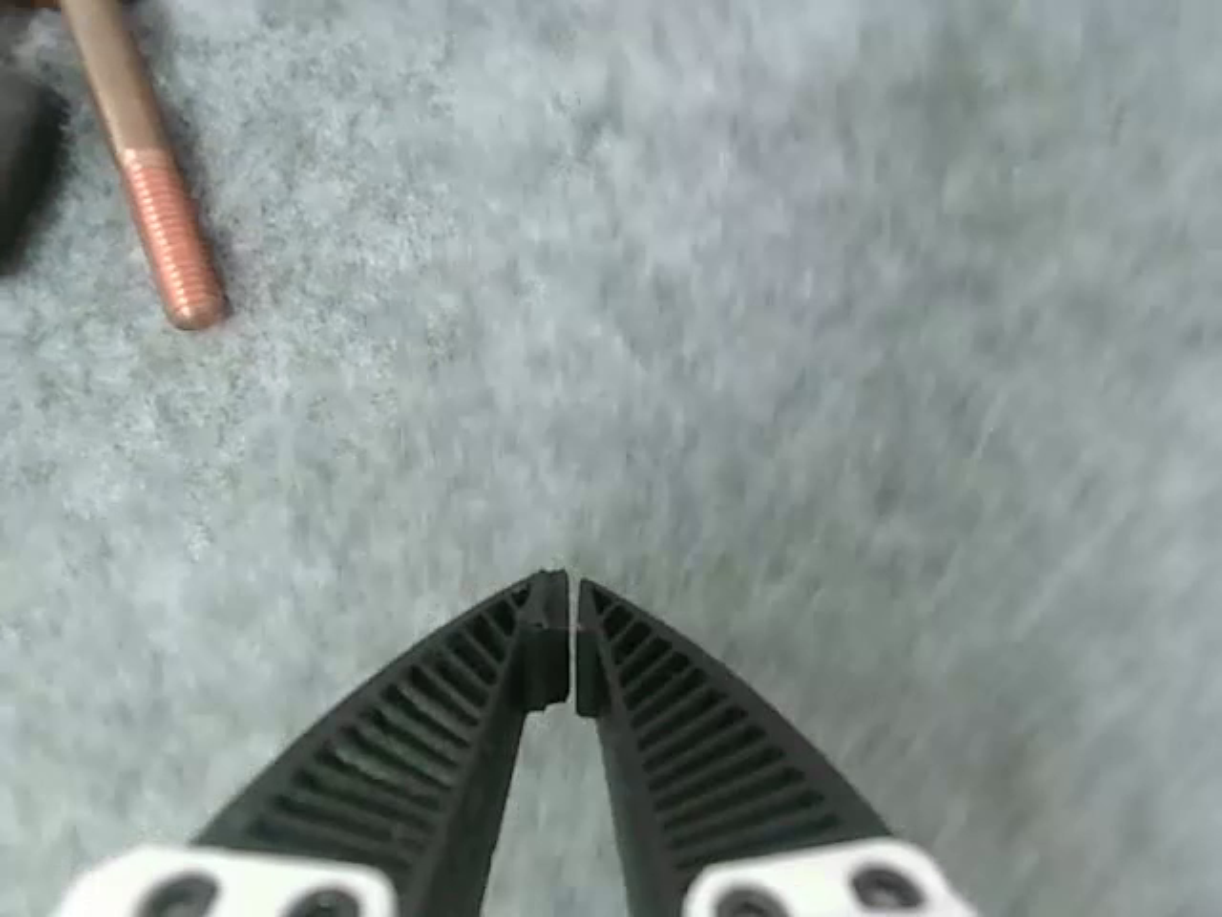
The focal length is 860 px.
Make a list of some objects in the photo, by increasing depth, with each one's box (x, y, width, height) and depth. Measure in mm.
black plastic part: [197, 573, 372, 344], 89 mm
black plastic part: [577, 581, 313, 336], 92 mm
copper threaded bolt: [59, 0, 166, 331], 147 mm
black plastic part: [0, 71, 63, 202], 152 mm

